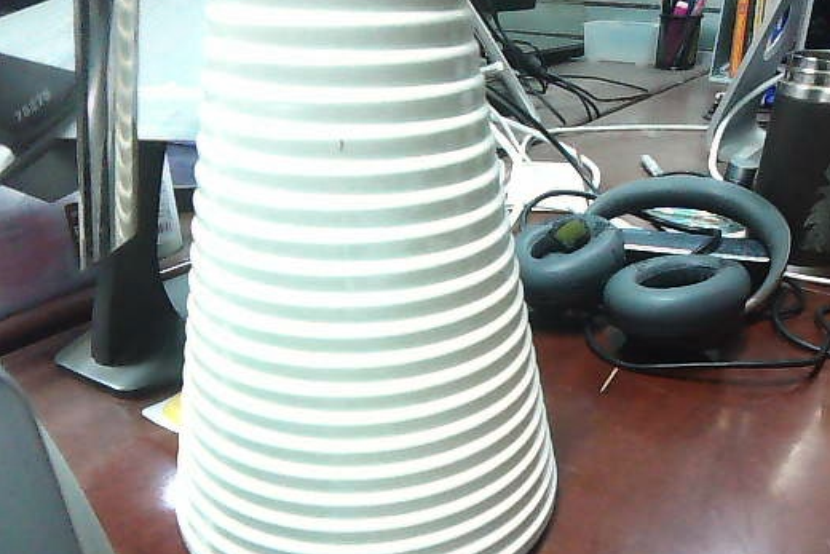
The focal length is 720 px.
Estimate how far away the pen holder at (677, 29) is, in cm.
142.1
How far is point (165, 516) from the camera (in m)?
0.317
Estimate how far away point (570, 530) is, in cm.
30.8
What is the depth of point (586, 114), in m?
1.088
